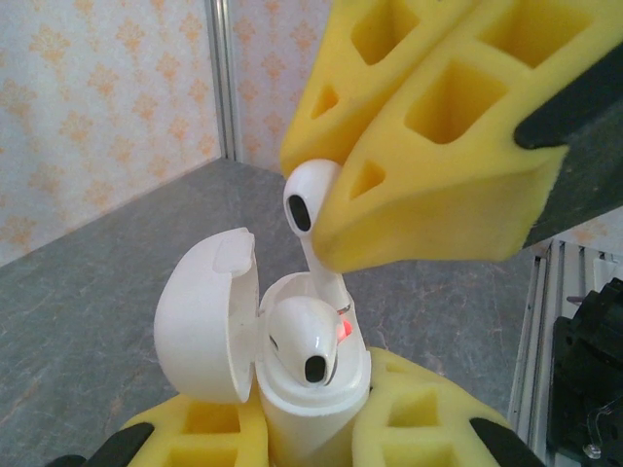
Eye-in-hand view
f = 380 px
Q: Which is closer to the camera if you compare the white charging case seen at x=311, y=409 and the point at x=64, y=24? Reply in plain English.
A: Weighing the white charging case seen at x=311, y=409 against the point at x=64, y=24 for camera distance, the nearer is the white charging case seen at x=311, y=409.
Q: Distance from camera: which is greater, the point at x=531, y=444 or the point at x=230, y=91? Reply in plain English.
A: Of the point at x=531, y=444 and the point at x=230, y=91, the one sitting further away is the point at x=230, y=91.
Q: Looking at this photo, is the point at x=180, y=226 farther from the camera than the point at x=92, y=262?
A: Yes.
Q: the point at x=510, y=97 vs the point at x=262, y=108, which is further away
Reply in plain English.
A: Of the point at x=510, y=97 and the point at x=262, y=108, the one with the larger depth is the point at x=262, y=108.
